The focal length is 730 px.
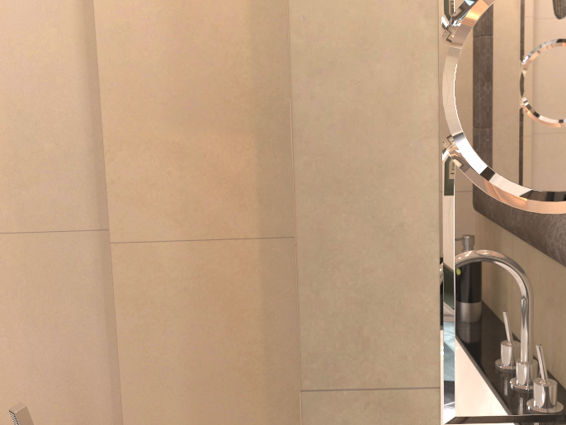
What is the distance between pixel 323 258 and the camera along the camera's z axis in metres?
0.69

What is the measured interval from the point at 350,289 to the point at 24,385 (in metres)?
1.22

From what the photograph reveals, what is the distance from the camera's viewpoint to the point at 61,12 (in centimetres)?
154

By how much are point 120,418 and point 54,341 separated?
0.24m

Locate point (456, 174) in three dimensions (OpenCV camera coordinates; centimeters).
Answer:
(16, -3, 67)

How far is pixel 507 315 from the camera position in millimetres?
689

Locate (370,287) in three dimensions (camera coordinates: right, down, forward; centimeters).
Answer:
(8, 7, 69)

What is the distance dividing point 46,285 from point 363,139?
116cm

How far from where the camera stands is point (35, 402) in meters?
1.68

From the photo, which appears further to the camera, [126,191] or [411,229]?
[126,191]

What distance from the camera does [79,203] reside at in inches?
63.1

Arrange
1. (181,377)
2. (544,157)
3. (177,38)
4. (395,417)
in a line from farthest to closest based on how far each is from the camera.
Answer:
(181,377), (177,38), (395,417), (544,157)

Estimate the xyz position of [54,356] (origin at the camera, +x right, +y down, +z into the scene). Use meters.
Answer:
(-0.52, 0.33, 1.66)

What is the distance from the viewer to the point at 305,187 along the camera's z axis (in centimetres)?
68

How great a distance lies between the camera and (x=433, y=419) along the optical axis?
0.71m

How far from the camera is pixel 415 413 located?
71cm

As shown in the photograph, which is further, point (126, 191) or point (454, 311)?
point (126, 191)

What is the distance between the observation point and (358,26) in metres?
0.65

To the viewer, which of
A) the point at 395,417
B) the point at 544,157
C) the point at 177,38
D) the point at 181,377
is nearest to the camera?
the point at 544,157

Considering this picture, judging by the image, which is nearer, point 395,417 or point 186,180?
point 395,417

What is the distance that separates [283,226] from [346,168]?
0.79 m

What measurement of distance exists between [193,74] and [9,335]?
2.45 feet

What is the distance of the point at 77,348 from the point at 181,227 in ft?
1.42
